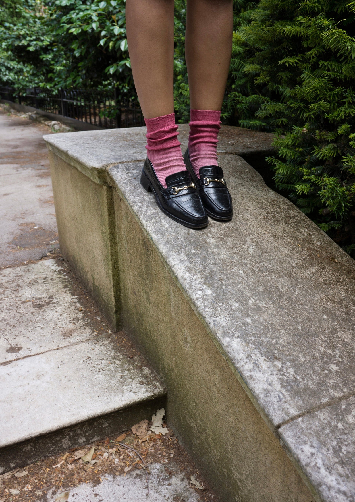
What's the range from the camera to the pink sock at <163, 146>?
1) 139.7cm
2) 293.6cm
1)
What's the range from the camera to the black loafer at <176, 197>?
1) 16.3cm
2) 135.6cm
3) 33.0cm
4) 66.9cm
2)
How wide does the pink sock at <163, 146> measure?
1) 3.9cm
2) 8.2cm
2)
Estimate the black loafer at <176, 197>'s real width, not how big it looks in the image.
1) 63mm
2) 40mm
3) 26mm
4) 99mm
4)
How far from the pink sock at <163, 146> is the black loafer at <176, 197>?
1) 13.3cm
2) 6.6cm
1)
